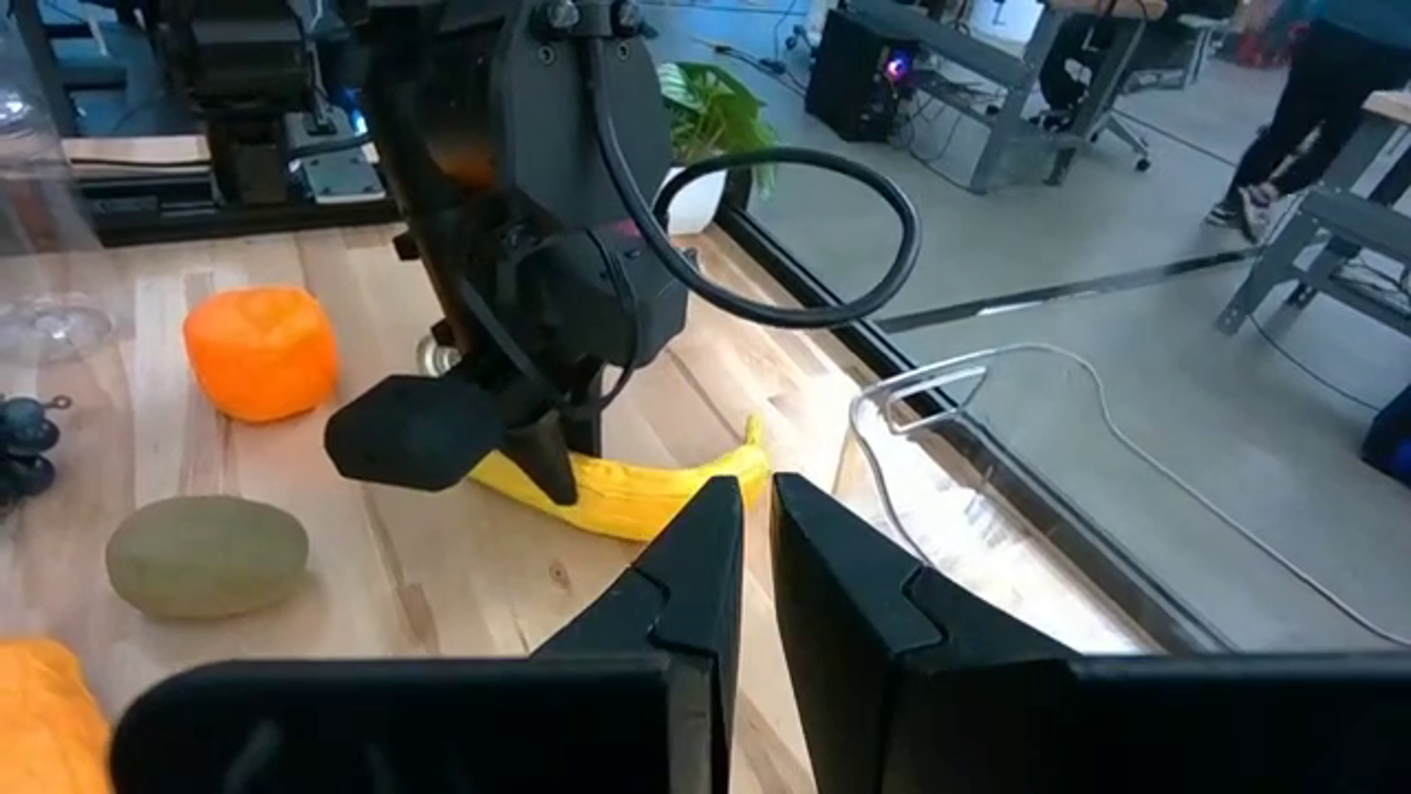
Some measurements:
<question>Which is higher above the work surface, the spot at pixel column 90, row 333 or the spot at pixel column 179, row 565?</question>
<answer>spot at pixel column 179, row 565</answer>
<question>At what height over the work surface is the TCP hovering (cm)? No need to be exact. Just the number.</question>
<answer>22</answer>
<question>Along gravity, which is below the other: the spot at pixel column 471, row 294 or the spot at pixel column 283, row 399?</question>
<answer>spot at pixel column 283, row 399</answer>
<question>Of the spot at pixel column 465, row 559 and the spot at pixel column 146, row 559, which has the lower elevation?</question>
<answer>spot at pixel column 465, row 559</answer>
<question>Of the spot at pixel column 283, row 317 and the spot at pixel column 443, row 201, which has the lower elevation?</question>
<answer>spot at pixel column 283, row 317</answer>
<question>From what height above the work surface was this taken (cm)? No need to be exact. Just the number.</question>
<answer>30</answer>
